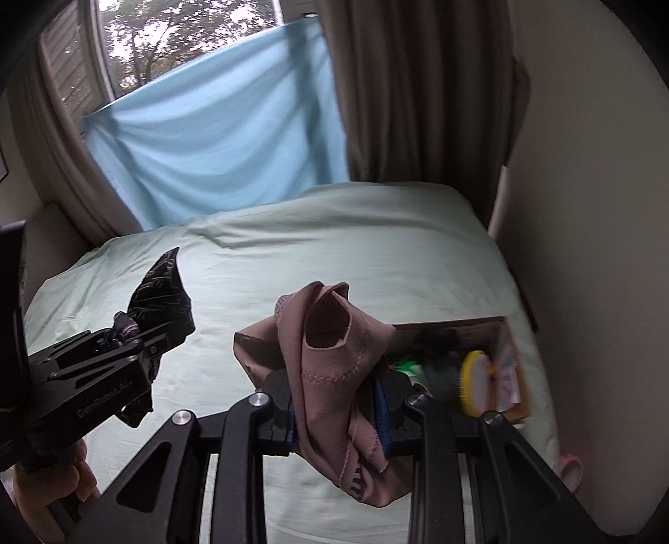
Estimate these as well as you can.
Question: Work out how far the point at x=134, y=169 is from the camera's viewpoint. Round it. Spell it out.
Answer: eighty-five centimetres

Question: Camera-to-point at x=377, y=308 range? Round it. Spell it out.
Answer: fifty-one centimetres

Question: Looking at this photo, what's the depth of the light blue cloth at pixel x=218, y=138? Round it. Spell it out.
Answer: eighty-one centimetres

Question: Give the pixel coordinates of the dusty pink cloth.
Answer: x=335, y=360

Question: How far away does the open cardboard box sit from the point where this was shot? Round it. Spell it out.
Answer: twenty-seven centimetres

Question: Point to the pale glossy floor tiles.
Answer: can't see any pale glossy floor tiles

